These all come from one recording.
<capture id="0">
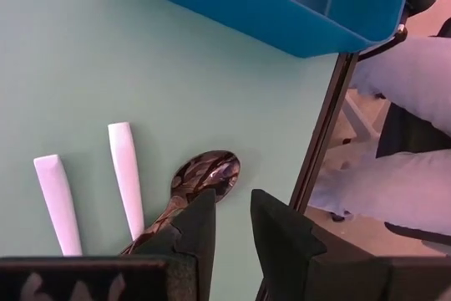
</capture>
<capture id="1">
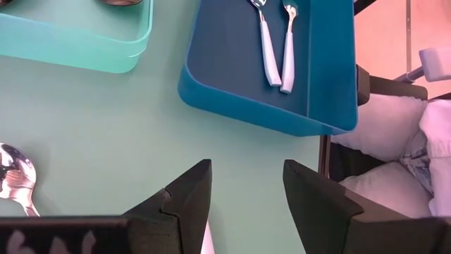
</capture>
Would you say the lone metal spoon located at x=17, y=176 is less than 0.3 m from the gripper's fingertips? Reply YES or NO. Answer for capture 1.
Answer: YES.
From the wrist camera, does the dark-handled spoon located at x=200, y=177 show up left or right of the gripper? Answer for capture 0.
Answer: Left, no doubt.
